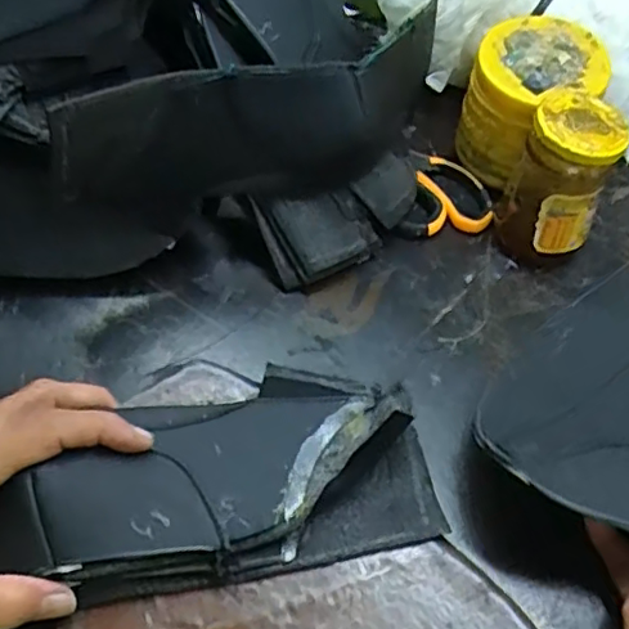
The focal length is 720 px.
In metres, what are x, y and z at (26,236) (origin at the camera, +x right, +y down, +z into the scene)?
(-0.180, -0.049, 0.455)

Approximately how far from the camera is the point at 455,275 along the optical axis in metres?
0.494

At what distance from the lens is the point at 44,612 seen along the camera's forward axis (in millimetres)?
321

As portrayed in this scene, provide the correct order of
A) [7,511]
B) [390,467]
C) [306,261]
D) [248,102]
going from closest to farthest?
[7,511] < [390,467] < [248,102] < [306,261]

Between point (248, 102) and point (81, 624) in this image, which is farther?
point (248, 102)

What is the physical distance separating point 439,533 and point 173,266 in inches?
9.43

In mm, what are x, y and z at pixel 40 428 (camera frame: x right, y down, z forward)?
(-125, 52, 334)

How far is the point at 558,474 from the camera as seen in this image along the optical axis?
35.5 centimetres

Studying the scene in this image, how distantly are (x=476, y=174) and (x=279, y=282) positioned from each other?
0.580 feet

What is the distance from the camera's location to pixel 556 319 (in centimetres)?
47.0

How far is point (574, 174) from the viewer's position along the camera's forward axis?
17.33 inches

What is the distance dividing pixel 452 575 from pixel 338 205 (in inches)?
9.49

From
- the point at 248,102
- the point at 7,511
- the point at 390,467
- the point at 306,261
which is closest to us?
the point at 7,511

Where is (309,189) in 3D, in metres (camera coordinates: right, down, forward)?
(-0.003, -0.081, 0.469)

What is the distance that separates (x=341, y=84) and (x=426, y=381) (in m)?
0.186

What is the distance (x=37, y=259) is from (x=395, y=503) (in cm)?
27.1

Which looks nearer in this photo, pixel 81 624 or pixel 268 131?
pixel 81 624

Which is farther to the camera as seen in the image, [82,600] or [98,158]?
[98,158]

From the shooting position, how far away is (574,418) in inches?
15.26

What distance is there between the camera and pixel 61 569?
324 millimetres

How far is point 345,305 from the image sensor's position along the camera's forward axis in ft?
1.548

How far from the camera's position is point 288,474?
36.5 cm

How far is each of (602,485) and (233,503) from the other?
181 millimetres
